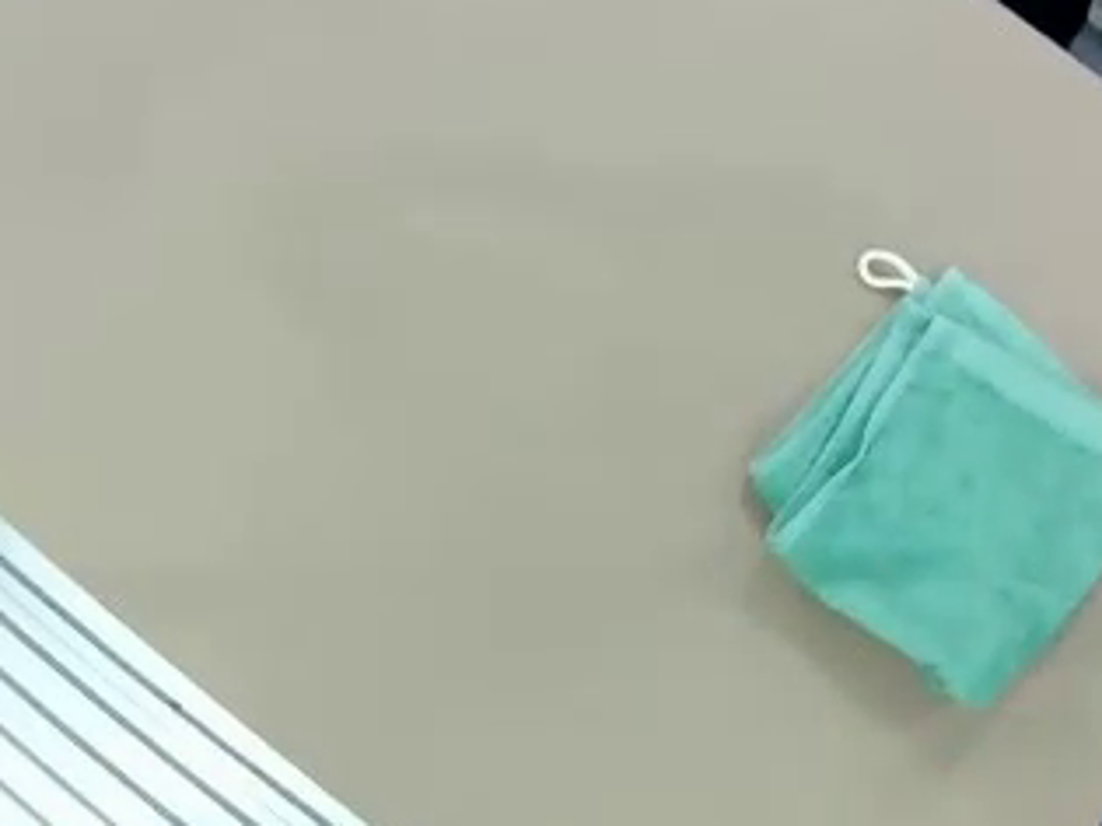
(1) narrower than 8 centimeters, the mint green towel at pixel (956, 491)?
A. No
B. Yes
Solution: A
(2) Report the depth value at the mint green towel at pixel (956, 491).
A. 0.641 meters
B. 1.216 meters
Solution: A
